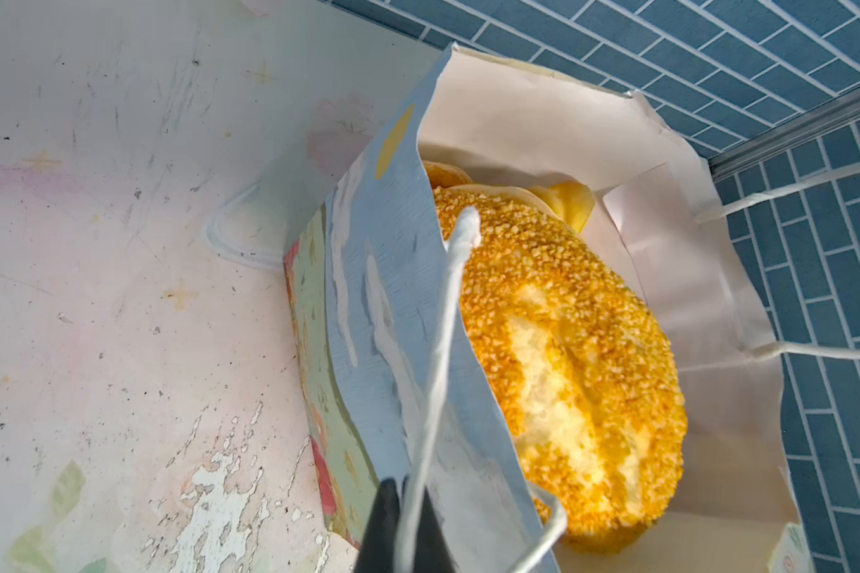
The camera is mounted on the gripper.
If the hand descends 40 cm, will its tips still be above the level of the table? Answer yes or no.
no
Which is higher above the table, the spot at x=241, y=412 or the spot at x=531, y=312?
spot at x=531, y=312
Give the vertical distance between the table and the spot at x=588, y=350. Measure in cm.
25.0
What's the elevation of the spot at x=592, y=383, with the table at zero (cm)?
25.0
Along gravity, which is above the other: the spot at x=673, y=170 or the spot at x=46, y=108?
spot at x=673, y=170
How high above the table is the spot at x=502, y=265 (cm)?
24.5
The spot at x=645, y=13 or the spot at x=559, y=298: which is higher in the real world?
spot at x=559, y=298
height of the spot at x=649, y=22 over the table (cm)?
12.4
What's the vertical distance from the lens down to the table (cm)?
36.9
